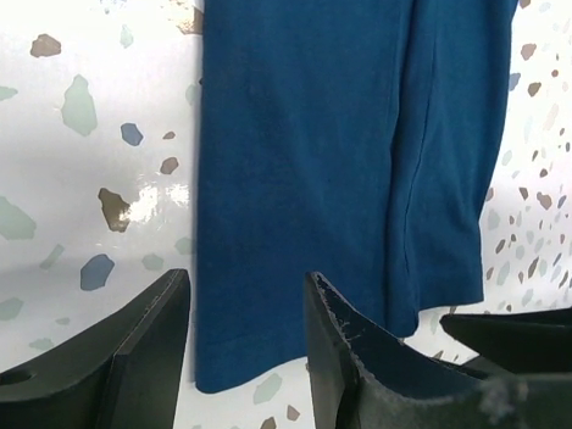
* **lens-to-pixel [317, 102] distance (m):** 0.230
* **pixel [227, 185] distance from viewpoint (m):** 0.210
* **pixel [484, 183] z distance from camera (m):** 0.331
